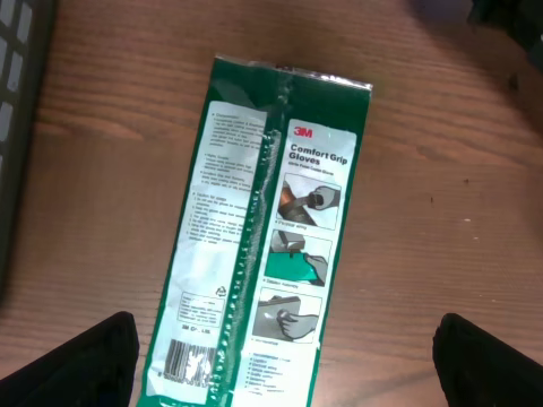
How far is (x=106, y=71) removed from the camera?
0.321 metres

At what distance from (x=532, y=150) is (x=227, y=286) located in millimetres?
309

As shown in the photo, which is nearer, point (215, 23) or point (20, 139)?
point (20, 139)

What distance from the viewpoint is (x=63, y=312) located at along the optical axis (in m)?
0.307

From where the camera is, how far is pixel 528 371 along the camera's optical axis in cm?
6.1

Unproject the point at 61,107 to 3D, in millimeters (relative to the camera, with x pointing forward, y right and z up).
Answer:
(317, -179, 82)

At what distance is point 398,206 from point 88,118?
0.281 metres

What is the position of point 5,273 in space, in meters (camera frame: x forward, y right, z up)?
(0.307, -0.219, -0.057)

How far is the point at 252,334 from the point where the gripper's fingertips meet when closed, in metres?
0.222

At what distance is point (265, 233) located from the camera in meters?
0.313

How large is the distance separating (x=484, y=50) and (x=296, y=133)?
0.666 feet

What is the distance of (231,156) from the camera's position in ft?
1.039

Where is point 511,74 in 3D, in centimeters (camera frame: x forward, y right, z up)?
(34.3, 23.1, 12.5)

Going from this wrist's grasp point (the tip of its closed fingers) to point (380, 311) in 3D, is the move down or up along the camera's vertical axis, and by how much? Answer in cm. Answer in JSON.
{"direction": "down", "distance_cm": 6.1}

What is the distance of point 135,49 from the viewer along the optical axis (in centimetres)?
32.4

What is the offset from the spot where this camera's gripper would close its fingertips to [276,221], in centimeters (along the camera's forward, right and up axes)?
(22.0, 0.2, 1.9)

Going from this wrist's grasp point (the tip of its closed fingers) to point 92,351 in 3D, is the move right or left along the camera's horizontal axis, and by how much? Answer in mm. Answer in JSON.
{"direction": "left", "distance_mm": 42}

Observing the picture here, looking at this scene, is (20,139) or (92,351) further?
(20,139)

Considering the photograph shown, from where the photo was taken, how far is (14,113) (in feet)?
0.909

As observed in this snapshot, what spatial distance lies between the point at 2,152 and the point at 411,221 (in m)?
0.329

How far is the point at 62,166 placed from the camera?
314 mm

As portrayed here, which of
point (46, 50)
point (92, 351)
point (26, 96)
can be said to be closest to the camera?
point (92, 351)

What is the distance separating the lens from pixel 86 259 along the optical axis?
0.310 m

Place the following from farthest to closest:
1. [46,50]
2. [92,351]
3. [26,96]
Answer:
[46,50], [26,96], [92,351]

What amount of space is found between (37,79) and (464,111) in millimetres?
377

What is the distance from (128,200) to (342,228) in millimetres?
185
